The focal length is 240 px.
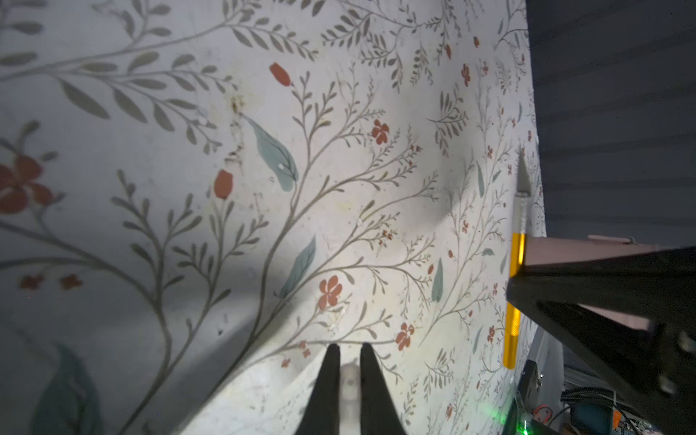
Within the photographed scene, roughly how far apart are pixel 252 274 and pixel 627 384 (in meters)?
0.169

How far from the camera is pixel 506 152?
0.282 meters

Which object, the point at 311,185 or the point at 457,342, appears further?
the point at 457,342

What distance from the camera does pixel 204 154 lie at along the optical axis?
86 millimetres

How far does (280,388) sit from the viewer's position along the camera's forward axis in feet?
0.352

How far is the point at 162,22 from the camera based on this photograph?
7.7 cm

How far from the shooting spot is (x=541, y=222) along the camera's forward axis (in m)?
0.395

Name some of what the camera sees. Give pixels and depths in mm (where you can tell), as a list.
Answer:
- small clear cap (349, 378)
- gold knife (514, 264): 141 mm

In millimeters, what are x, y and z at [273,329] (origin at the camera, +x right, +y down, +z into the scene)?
(-32, 45, 104)

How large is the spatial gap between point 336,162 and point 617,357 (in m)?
0.160

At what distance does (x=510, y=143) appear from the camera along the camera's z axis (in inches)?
11.43

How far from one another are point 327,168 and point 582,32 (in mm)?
446

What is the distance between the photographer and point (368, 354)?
0.284 ft

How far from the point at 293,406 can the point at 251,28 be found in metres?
0.152

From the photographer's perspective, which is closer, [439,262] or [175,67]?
[175,67]

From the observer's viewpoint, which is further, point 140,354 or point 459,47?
point 459,47

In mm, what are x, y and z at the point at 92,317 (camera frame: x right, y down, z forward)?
(-72, 27, 69)

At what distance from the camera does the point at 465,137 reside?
0.216m
